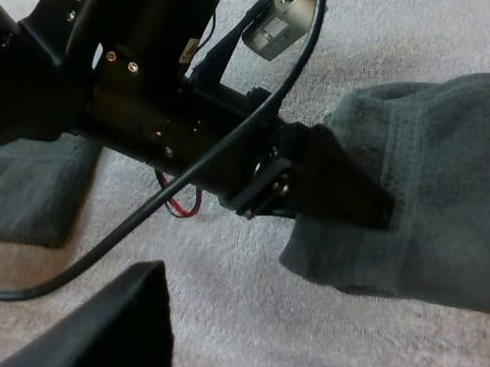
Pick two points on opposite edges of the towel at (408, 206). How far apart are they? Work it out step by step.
Physical size ≈ 14.5 cm
Edge pixels: (396, 297), (426, 83)
Size in pixels = √((426 − 396)² + (297 − 83)²) = 216 px
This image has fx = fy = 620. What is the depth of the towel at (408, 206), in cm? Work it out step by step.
Distance from the camera = focal length × physical size / size in pixels = 620 × 14.5 / 216 = 41.6 cm
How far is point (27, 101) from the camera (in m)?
0.280
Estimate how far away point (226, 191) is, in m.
0.334
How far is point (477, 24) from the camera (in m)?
0.430
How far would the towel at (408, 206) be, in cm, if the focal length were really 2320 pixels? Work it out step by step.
Distance from the camera = focal length × physical size / size in pixels = 2320 × 14.5 / 216 = 155.7 cm
